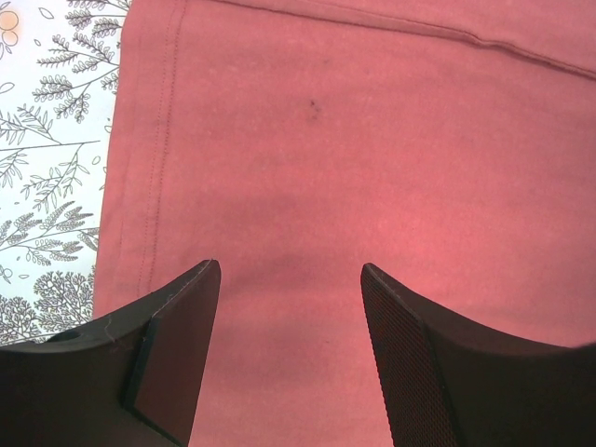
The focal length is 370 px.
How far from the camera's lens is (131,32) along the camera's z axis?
8.23 inches

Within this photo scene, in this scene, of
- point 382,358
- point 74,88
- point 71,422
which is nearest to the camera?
point 71,422

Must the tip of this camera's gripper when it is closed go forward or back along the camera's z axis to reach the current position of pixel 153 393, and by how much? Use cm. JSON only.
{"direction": "back", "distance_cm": 6.7}

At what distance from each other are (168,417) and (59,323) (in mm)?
181

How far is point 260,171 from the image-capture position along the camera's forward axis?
0.700 ft

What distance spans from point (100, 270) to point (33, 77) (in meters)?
0.12

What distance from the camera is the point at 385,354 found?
0.11 metres

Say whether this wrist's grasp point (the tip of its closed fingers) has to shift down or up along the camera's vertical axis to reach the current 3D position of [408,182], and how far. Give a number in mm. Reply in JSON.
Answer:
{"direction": "up", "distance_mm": 43}

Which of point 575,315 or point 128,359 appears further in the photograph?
point 575,315

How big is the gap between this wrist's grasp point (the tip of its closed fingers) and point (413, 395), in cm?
7.4

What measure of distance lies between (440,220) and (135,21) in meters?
0.21

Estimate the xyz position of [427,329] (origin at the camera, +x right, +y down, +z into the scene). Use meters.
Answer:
(0.030, 0.023, 0.080)

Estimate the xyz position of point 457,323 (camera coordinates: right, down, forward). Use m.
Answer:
(0.039, 0.022, 0.084)

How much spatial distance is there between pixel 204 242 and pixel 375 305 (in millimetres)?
128

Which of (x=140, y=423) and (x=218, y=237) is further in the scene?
(x=218, y=237)

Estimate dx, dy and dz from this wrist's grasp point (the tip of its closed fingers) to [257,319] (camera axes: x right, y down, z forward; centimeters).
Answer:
(-1.9, 3.9, 7.3)

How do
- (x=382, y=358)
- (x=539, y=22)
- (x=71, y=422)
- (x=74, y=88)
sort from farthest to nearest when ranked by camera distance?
(x=74, y=88)
(x=539, y=22)
(x=382, y=358)
(x=71, y=422)

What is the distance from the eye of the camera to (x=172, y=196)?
0.22m

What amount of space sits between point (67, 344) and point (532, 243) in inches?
9.06

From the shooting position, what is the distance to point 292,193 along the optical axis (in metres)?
0.21

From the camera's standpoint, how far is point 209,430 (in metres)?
0.23

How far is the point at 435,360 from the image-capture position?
0.07 metres

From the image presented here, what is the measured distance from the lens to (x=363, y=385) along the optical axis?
0.22 metres

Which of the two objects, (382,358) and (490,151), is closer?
(382,358)

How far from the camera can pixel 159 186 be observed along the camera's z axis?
0.22m

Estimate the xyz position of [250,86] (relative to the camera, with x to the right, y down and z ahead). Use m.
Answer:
(-0.023, -0.081, 0.209)

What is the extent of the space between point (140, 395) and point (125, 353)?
1.3 cm
